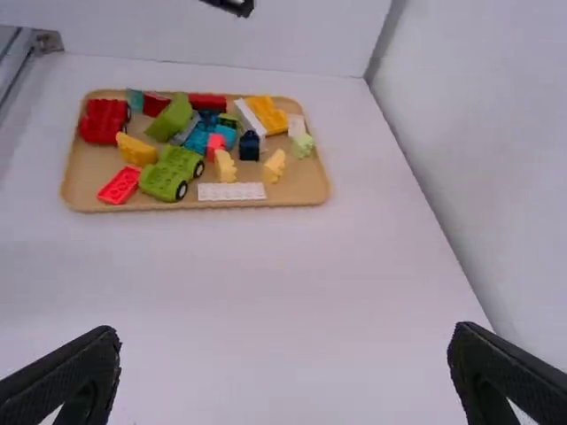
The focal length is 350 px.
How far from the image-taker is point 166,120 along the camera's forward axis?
51.1cm

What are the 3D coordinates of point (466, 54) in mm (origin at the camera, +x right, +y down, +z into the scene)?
(283, -253, 535)

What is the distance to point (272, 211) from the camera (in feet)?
1.674

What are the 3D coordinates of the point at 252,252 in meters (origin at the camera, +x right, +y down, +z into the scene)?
(-0.042, 0.048, 0.460)

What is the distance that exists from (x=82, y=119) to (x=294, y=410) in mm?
495

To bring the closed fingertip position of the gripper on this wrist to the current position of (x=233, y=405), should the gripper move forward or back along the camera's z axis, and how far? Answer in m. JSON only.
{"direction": "forward", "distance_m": 0.251}

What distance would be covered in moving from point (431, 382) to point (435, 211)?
0.304m

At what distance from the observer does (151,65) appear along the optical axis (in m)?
0.680

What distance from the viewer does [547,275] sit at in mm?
416

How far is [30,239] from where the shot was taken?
1.351 feet

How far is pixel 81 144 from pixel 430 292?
54.8 centimetres

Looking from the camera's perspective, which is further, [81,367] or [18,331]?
[18,331]

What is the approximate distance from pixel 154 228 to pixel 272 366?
0.229 m

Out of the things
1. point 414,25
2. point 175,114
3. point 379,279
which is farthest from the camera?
point 414,25

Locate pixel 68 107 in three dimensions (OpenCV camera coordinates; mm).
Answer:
(-353, -179, 563)

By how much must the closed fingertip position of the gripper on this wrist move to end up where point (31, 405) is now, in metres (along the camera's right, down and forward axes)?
(-0.047, 0.000, -0.031)

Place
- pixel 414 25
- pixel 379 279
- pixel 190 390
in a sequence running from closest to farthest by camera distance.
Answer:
pixel 190 390
pixel 379 279
pixel 414 25

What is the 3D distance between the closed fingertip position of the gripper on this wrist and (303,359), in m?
0.318

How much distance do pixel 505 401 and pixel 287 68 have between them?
0.772 m

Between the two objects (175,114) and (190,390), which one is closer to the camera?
(190,390)

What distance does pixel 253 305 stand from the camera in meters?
0.415

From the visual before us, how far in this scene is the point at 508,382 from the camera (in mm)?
70

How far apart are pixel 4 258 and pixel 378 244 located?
0.472 metres

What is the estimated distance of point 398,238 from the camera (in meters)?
0.524

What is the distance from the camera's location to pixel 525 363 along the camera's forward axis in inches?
2.67

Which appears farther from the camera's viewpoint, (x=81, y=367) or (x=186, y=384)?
(x=186, y=384)

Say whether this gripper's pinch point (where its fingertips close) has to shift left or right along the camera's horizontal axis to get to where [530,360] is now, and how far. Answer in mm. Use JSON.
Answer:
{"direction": "right", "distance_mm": 48}
